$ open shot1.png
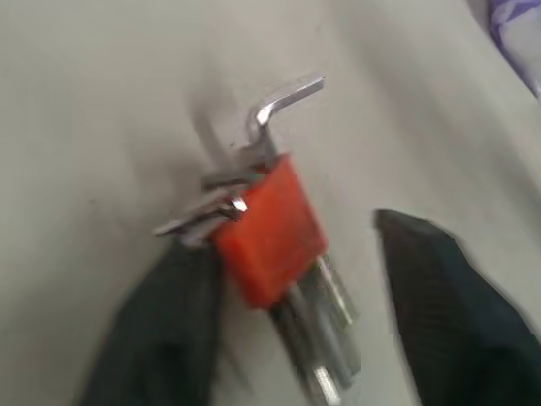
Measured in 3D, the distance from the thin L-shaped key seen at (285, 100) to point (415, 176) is 8.9cm.
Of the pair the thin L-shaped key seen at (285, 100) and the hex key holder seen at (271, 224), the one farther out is the thin L-shaped key.
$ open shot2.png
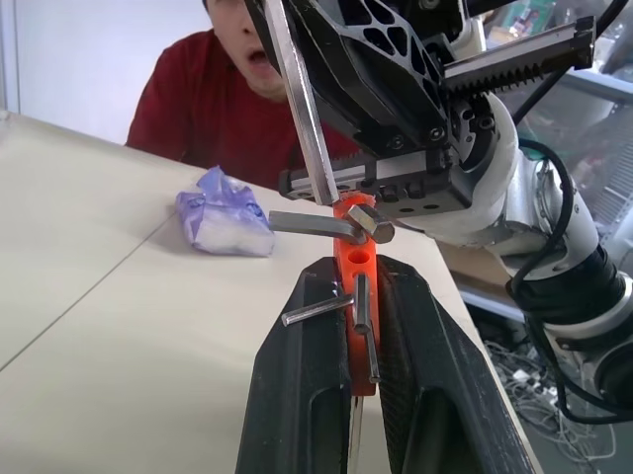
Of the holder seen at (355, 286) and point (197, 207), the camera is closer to the holder seen at (355, 286).
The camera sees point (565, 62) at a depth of 11.5cm.
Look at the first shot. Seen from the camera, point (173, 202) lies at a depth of 10.3cm.
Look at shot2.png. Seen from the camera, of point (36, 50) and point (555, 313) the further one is point (36, 50).
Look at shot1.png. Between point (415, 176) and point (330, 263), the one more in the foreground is point (330, 263).
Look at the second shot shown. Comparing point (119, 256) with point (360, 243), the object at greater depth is point (119, 256).
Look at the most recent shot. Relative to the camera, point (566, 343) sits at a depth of 26.8cm.
